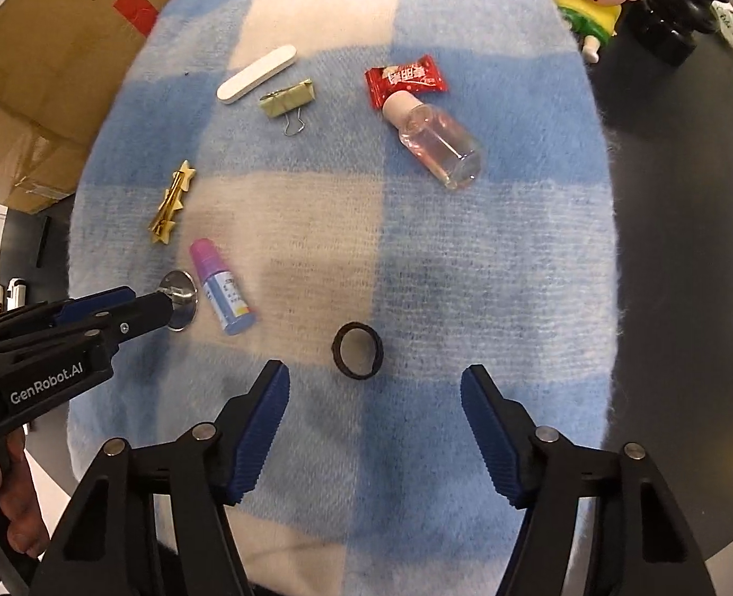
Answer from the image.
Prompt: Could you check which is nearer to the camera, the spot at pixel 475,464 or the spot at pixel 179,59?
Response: spot at pixel 475,464

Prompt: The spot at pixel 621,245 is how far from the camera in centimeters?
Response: 15

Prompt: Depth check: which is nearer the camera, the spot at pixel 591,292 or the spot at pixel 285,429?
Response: spot at pixel 591,292

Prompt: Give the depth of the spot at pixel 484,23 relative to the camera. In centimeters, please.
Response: 16

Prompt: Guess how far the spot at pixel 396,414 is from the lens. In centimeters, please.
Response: 15

